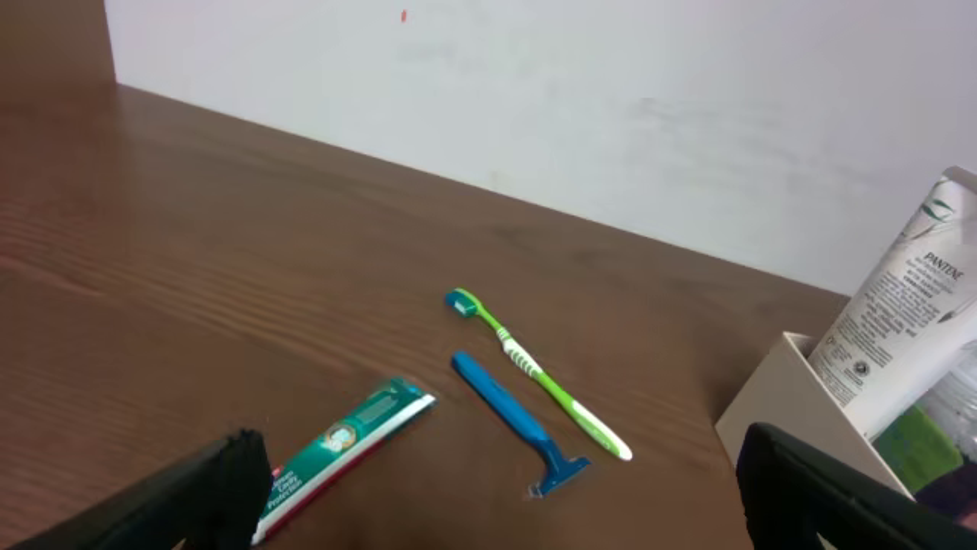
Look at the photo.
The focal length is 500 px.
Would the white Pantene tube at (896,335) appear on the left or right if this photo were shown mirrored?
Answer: left
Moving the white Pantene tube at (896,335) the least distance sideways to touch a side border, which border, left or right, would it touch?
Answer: right
